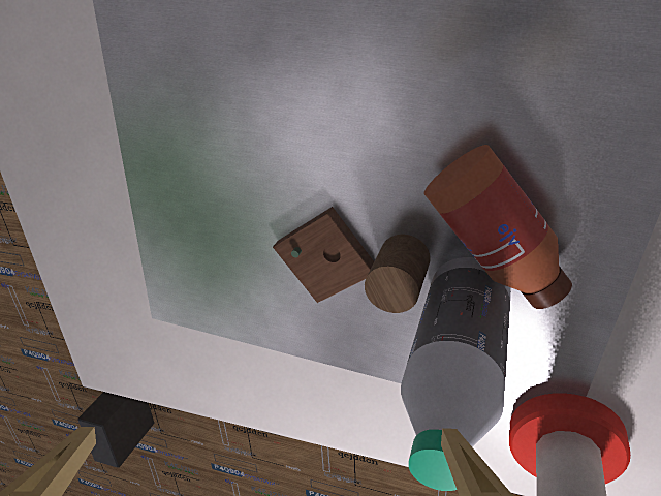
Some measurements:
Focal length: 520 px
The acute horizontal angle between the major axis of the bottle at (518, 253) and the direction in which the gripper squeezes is 46°.
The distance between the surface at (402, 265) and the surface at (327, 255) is 8 cm.
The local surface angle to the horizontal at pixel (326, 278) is 0°.
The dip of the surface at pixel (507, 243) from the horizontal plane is 13°.
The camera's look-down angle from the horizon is 55°.
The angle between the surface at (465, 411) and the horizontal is 63°.
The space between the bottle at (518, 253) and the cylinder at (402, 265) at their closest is 4 cm.
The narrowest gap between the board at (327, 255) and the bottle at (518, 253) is 8 cm.
